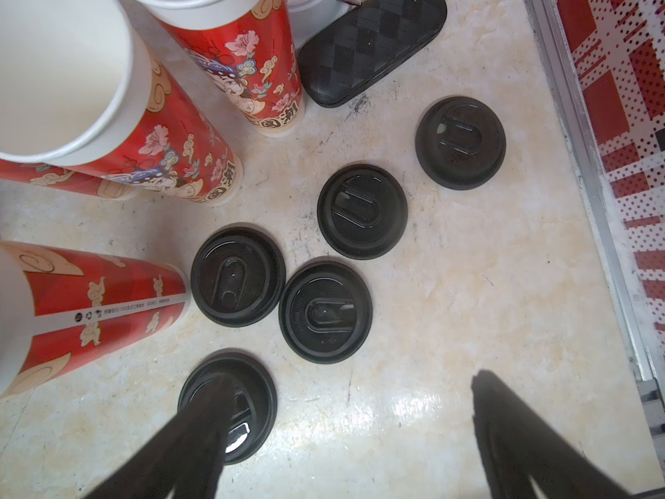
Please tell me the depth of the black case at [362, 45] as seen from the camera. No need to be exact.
About 11 inches from the camera.
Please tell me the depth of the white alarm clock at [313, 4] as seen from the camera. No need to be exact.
About 11 inches from the camera.
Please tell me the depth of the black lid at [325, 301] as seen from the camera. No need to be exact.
About 11 inches from the camera.
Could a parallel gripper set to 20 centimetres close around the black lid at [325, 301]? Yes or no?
Yes.
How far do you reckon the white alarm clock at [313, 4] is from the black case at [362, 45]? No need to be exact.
I get 2 inches.
